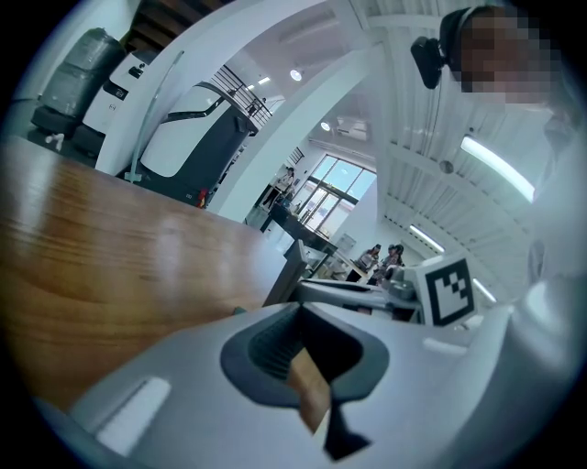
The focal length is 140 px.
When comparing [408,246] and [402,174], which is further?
[408,246]

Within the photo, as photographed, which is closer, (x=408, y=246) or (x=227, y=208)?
(x=227, y=208)

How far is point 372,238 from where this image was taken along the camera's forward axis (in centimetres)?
405.8

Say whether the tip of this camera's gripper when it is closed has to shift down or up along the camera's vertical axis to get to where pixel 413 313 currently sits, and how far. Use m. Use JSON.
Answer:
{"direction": "down", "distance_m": 0.024}

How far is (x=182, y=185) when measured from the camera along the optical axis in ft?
2.830

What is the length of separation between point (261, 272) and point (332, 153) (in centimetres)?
580.3

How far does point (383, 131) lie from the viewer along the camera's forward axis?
1519 mm

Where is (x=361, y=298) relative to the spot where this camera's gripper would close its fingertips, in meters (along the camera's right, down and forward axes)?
(0.059, 0.011, 0.014)

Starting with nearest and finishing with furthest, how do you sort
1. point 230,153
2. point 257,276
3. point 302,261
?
point 302,261 → point 257,276 → point 230,153

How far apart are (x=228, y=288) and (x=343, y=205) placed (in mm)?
4898

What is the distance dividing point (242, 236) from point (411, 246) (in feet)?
15.906

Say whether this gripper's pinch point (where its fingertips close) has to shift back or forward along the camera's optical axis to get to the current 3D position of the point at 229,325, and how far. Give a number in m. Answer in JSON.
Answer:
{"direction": "back", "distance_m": 0.046}

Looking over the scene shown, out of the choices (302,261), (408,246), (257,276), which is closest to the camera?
(302,261)

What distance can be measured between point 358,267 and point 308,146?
206.09 inches

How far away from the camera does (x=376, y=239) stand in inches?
157.55

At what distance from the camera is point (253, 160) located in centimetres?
76.1

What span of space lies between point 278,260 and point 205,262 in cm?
27.7

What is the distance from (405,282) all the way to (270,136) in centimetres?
92.5

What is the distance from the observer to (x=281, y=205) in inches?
49.47

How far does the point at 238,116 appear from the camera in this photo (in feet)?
2.675

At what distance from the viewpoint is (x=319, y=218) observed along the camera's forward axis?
4948mm

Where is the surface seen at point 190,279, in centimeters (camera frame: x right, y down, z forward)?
(-17.2, 7.5, 18.9)

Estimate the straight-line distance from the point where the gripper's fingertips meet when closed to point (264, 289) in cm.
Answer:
22.0

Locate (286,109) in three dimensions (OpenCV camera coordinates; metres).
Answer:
(-0.057, -0.829, 0.729)

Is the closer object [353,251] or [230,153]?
[230,153]

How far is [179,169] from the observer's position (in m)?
0.786

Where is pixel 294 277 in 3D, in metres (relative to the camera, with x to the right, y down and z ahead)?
(0.000, 0.040, 0.127)
